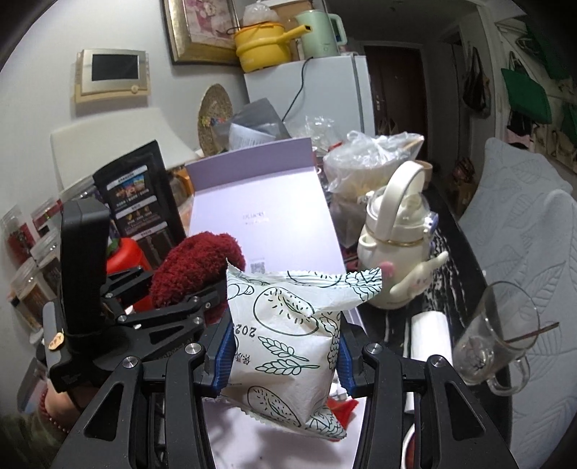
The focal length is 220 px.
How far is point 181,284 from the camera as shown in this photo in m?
0.162

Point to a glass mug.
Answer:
(498, 336)

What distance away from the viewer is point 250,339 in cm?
8.0

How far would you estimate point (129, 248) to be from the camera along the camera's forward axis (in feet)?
0.871

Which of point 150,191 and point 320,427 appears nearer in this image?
point 320,427

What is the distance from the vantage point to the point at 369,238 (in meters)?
0.247

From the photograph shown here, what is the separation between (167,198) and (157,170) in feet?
0.173

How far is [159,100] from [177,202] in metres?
0.351

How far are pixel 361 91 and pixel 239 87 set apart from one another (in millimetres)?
565

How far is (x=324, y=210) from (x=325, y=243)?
5.5cm

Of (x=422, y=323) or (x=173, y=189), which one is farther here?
(x=173, y=189)

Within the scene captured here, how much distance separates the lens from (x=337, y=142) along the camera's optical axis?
0.609m

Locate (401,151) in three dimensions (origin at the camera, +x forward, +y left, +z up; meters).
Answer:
(0.297, -0.188, 0.151)

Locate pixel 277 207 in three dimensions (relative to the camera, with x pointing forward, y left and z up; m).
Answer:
(0.334, 0.009, 0.058)

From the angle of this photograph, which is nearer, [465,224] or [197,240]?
[197,240]

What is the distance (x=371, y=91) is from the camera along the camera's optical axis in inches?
25.59

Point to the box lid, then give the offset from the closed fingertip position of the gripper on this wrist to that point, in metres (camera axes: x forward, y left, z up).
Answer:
(263, 217), offset (0.201, 0.031, 0.080)

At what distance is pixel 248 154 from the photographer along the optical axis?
1.136 ft

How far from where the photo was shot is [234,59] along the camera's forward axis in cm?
71.4
